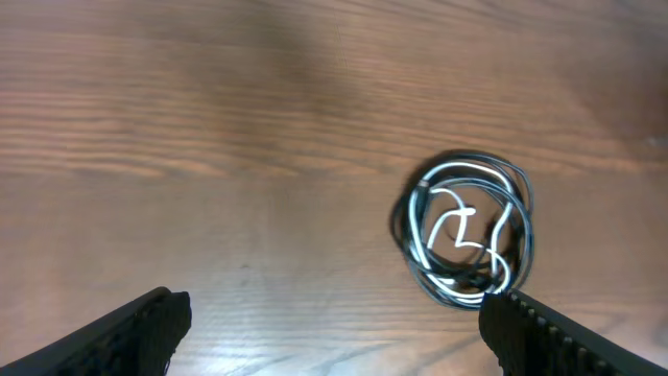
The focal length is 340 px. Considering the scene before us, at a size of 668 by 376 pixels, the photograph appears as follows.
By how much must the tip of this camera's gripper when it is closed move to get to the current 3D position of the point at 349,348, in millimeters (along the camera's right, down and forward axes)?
(13, 131, 253)

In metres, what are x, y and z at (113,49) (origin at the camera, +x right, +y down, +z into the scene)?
(-0.227, -0.141, 0.340)

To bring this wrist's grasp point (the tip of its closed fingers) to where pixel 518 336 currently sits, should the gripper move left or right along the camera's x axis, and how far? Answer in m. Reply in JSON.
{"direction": "right", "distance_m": 0.048}

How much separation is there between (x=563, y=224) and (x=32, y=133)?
58.5 cm

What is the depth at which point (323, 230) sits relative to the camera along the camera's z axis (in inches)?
14.11

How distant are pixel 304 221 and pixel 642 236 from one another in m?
0.44

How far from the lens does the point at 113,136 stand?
1.081 ft

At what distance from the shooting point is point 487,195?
402mm

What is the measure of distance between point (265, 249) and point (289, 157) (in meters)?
0.10

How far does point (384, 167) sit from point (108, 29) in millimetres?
321

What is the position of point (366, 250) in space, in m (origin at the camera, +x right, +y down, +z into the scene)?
(0.032, 0.066, 0.365)

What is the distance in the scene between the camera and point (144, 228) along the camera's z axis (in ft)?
1.06

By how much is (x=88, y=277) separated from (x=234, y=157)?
17.3 cm

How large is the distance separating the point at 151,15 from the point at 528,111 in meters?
0.45

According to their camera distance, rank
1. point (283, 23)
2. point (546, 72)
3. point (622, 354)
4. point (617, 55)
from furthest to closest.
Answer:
point (617, 55)
point (546, 72)
point (283, 23)
point (622, 354)

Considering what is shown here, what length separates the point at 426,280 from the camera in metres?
0.36

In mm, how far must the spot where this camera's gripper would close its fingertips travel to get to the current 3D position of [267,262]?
261

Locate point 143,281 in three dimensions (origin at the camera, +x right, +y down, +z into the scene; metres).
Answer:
(-0.183, 0.088, 0.319)

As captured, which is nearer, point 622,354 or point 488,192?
point 622,354

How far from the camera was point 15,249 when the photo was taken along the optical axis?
0.30 meters

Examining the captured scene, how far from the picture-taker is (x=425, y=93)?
40.4cm

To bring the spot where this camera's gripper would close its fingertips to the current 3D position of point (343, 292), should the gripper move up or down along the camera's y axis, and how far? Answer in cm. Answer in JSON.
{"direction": "down", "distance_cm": 7.5}

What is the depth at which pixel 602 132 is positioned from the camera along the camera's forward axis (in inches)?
17.68

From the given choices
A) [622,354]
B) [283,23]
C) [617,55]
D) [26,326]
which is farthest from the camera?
[617,55]

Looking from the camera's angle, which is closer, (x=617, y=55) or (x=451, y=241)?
(x=451, y=241)

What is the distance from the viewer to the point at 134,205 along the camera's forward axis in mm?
325
